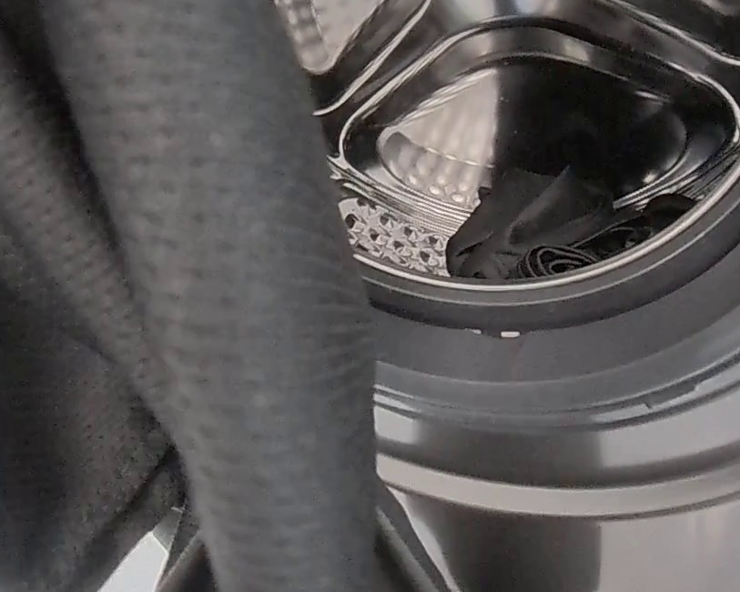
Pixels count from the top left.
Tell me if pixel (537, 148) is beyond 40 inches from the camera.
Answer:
No.
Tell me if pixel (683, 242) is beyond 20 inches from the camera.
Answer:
No.
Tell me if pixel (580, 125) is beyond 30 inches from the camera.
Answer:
No.
